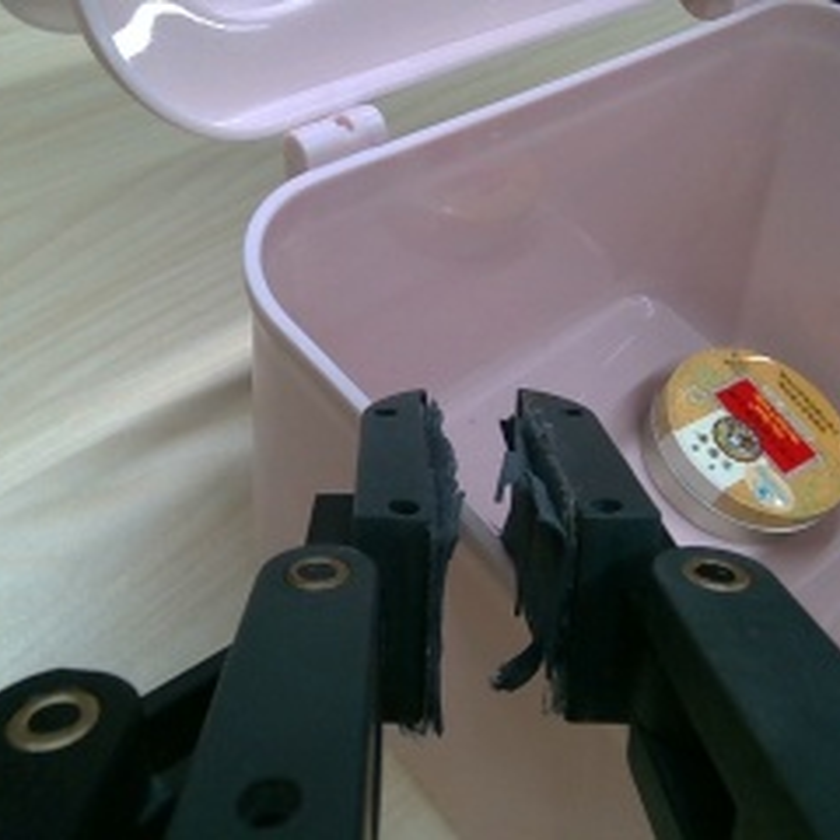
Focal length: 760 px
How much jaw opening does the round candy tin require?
6.7 centimeters.
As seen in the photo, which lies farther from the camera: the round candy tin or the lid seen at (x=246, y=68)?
The round candy tin.
